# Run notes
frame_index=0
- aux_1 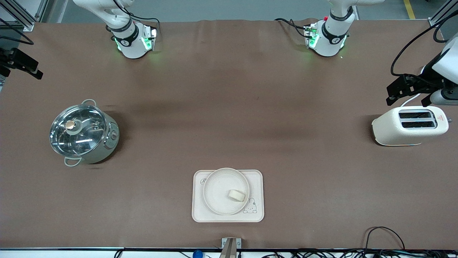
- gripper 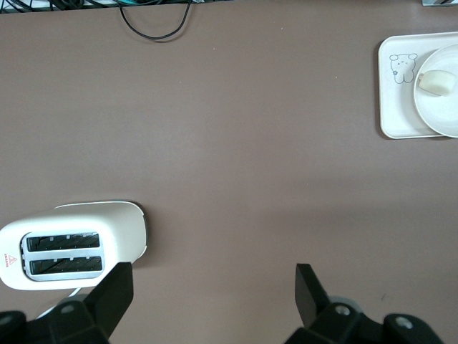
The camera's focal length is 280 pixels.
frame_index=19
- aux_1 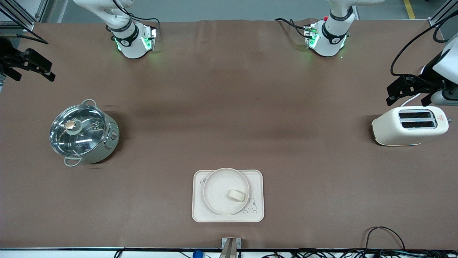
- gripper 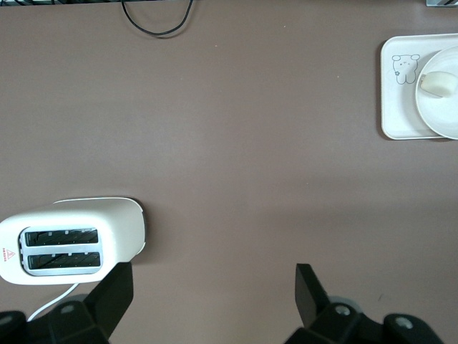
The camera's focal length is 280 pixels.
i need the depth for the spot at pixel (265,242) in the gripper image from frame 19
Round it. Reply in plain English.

63 cm from the camera.

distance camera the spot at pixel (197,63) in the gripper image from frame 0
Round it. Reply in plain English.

It's roughly 61 cm from the lens.

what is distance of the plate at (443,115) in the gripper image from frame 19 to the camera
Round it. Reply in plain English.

Somewhere near 61 cm.

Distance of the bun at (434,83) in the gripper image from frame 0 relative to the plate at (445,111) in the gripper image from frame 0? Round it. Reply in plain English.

7 cm or so.

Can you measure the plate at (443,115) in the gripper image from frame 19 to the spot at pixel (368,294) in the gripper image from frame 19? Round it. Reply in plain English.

It comes to 43 cm.

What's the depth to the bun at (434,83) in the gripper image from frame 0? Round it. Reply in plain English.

It's 60 cm away.

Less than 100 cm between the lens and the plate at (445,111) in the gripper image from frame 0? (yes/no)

yes

